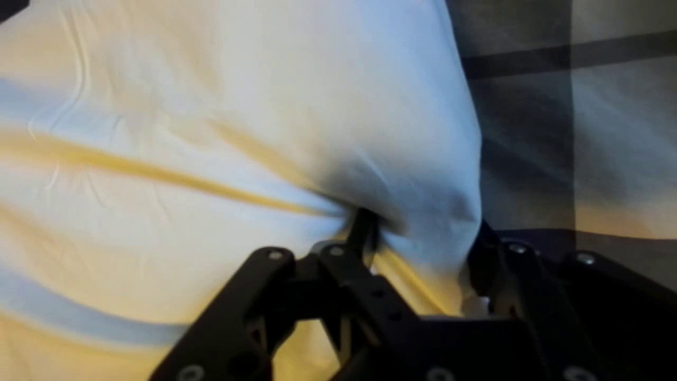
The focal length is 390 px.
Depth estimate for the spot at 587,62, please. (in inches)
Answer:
6.0
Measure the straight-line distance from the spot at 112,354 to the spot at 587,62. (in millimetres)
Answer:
274
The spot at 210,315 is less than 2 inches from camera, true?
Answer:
No.
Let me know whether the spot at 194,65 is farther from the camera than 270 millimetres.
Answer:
No.
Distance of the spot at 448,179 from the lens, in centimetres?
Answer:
15.3
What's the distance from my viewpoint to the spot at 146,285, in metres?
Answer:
0.204
